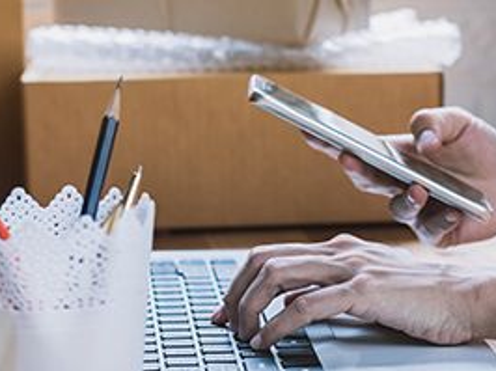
How long is the smartphone from one end to the other?
About 0.15 metres

